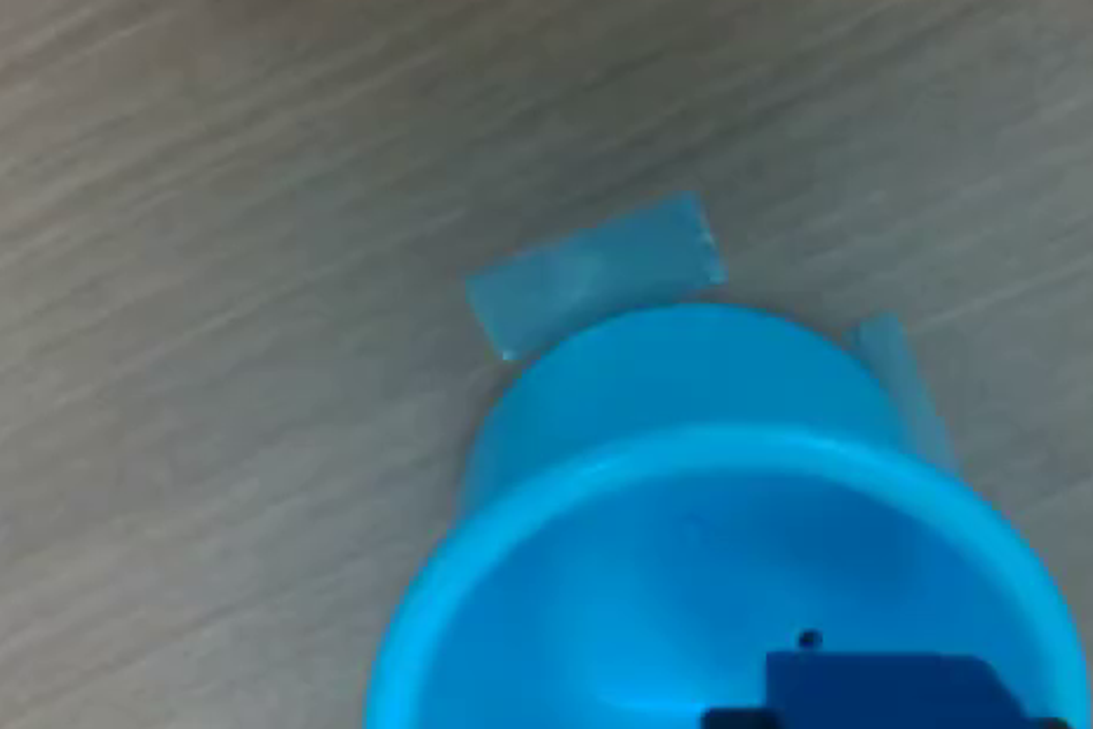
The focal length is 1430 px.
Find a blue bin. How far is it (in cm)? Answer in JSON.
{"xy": [699, 490], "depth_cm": 26.3}
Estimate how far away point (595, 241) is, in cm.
25.0
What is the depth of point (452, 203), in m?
0.248
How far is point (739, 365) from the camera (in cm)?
21.8
